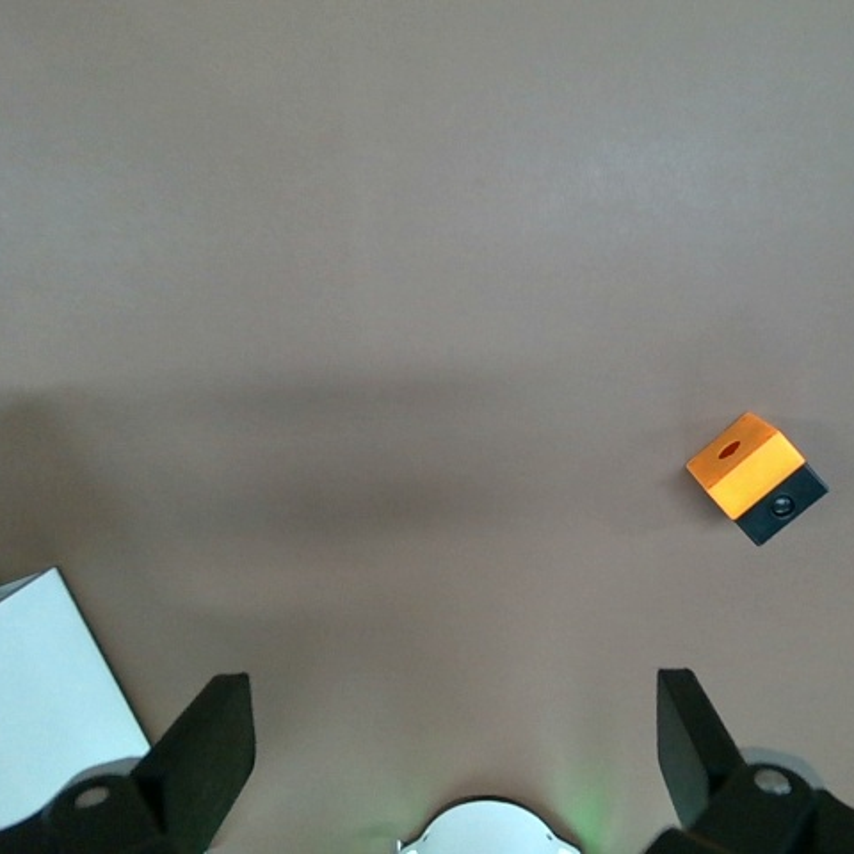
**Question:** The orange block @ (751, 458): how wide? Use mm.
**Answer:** 70mm

